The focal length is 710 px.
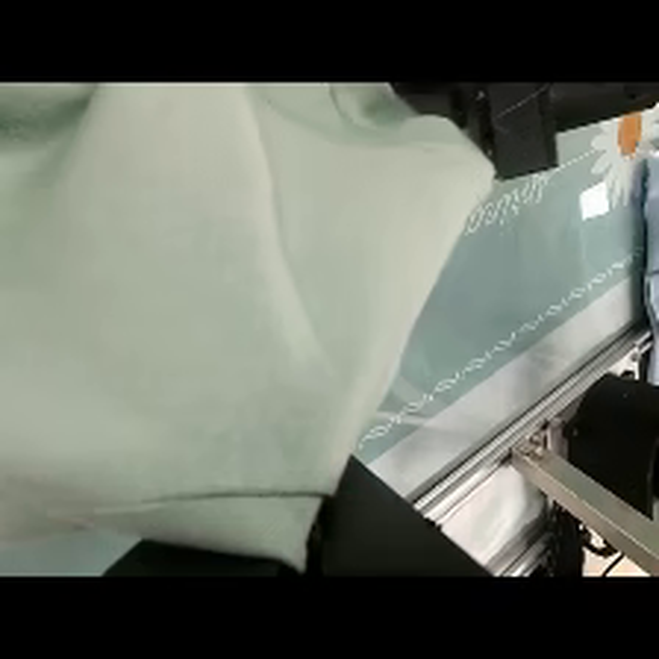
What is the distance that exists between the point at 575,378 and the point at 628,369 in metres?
0.098

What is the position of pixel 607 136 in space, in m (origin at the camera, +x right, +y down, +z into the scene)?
(0.243, -0.165, 0.571)

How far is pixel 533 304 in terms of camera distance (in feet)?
1.809

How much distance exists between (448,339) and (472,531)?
0.560 feet

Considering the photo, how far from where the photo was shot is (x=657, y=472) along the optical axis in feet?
1.836

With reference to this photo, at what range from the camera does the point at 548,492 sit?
53.4 cm

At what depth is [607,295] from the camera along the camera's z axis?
629 mm

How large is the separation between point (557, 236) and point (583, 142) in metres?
0.075

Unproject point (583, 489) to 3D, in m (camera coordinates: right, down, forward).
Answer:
(0.203, 0.109, 0.518)

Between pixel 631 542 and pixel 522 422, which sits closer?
pixel 631 542

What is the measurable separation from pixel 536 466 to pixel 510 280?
0.146 m

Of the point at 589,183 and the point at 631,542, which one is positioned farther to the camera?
the point at 589,183

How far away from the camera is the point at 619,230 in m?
0.618

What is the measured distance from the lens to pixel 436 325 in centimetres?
47.5

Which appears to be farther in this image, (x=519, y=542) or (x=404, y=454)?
(x=519, y=542)

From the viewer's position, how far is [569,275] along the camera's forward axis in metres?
0.578

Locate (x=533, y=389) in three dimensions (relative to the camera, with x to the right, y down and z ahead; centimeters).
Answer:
(18.5, 4.0, 57.7)

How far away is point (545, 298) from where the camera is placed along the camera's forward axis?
0.561 metres

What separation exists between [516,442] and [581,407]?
0.090m

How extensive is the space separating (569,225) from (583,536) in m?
0.276

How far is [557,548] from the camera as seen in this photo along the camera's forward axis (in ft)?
2.016
